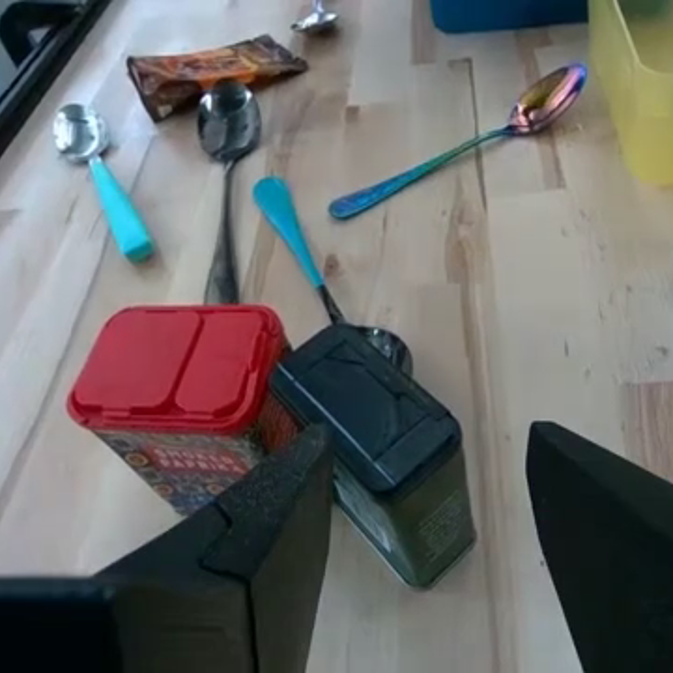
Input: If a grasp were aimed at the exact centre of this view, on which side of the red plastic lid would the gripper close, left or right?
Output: right
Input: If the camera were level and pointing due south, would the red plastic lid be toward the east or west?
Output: east
